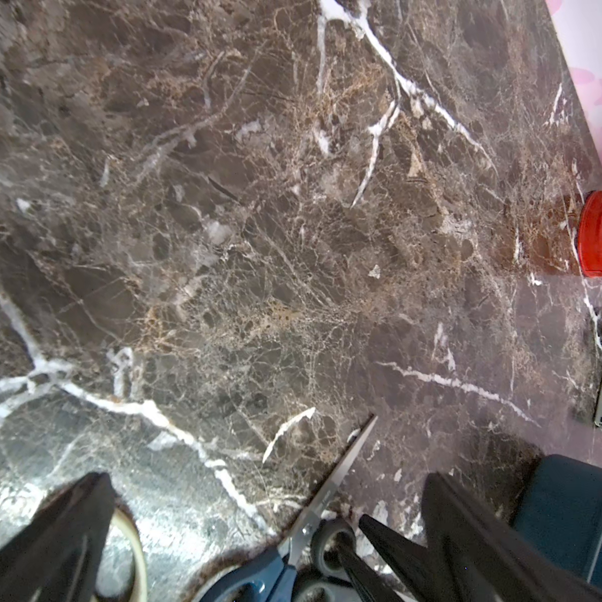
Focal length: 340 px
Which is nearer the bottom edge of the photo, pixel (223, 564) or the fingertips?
pixel (223, 564)
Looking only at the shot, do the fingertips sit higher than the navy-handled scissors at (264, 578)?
yes
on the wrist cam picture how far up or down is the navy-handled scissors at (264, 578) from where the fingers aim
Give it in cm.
down: 12.7 cm
